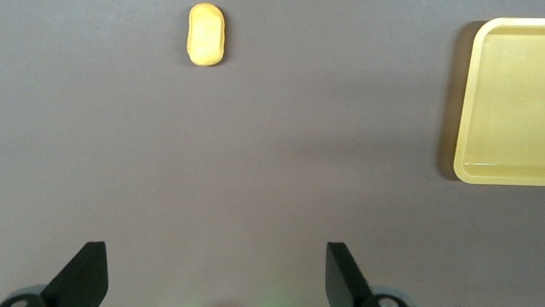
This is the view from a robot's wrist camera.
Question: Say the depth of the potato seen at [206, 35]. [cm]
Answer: ~54.6 cm

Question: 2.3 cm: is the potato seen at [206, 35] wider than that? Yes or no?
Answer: Yes

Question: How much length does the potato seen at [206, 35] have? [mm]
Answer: ~93 mm

